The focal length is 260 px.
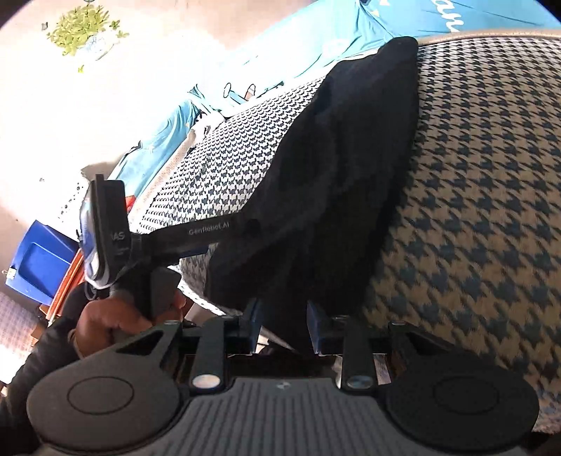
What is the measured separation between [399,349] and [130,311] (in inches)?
8.13

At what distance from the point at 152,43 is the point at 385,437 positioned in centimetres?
147.4

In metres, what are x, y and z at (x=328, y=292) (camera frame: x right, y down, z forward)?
(0.034, 0.037, 0.195)

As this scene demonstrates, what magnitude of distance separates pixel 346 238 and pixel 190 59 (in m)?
1.33

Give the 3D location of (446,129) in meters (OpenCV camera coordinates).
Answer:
(0.164, -0.116, 0.209)

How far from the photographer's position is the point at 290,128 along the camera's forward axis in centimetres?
35.2

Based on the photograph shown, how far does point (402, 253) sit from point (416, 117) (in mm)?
175

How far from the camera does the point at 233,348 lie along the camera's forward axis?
8.7 centimetres

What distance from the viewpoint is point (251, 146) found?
50.1 cm

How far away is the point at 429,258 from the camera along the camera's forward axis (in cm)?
16.3

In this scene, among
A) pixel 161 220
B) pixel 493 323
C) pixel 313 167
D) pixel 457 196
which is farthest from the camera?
pixel 161 220

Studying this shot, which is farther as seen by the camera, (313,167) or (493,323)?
(313,167)

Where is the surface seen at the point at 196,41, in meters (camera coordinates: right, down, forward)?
(-0.449, -1.047, 0.996)

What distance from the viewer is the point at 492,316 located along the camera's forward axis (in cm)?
11.5

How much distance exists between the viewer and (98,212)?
6.85 inches

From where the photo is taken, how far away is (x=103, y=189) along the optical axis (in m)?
0.18

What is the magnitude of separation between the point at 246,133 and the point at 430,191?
1.588 feet

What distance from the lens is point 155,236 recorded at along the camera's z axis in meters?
0.20

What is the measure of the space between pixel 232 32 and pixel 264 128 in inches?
43.70

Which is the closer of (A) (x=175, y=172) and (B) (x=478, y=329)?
(B) (x=478, y=329)

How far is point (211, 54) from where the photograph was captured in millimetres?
1064

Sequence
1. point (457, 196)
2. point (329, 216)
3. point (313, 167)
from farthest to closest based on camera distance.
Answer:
point (313, 167) → point (329, 216) → point (457, 196)

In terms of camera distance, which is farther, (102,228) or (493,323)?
(102,228)
